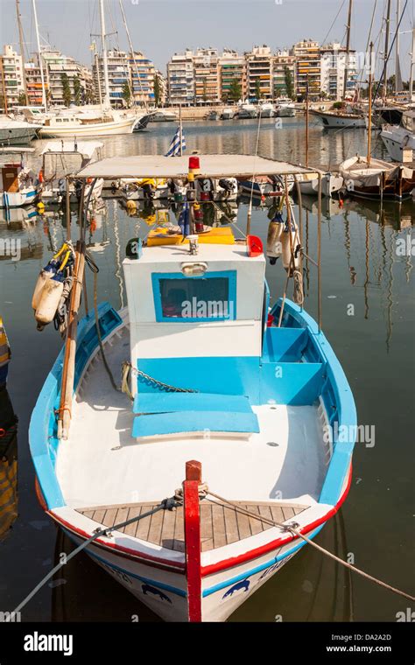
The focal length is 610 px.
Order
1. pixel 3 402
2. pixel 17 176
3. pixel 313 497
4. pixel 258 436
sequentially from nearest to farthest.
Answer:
pixel 313 497 < pixel 258 436 < pixel 3 402 < pixel 17 176

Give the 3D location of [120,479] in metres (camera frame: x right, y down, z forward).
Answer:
(-1.03, 1.75, 7.29)

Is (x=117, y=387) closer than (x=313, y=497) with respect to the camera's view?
No

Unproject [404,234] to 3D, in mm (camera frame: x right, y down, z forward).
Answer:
(8517, -4249, 26469)

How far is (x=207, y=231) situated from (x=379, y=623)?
583 cm

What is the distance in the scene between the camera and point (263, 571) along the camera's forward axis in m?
6.04

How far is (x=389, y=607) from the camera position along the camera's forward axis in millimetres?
7031

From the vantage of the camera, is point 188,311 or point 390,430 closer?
point 188,311

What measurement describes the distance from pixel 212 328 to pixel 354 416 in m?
2.21

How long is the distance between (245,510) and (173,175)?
16.4ft

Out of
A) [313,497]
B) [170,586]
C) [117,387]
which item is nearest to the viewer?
[170,586]

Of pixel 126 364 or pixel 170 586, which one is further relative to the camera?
pixel 126 364

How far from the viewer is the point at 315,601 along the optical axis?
7.17 meters

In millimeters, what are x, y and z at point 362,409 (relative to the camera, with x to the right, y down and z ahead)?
(2816, 1412, 11180)

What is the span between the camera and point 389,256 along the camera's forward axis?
22438 millimetres

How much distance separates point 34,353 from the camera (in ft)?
47.2

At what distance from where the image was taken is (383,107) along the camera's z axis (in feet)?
196

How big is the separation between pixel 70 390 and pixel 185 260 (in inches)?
96.7

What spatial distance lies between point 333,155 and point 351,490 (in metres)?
52.1

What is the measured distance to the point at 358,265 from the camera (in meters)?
21.2

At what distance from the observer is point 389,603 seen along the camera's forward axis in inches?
279

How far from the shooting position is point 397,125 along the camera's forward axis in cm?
5619

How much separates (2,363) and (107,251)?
1361 cm
